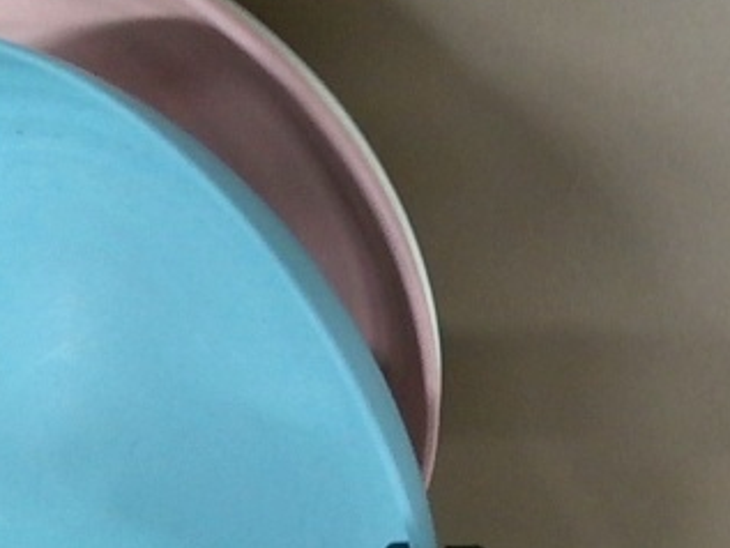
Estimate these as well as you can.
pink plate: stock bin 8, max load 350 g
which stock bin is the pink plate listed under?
The pink plate is listed under stock bin 8.

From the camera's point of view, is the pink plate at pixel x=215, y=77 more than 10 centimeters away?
yes

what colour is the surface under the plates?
brownish tan

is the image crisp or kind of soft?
It's fairly soft and grainy, without much fine detail.

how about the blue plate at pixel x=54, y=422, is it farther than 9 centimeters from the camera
yes

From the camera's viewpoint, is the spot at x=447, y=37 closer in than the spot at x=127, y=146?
no

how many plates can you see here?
There are two plates.

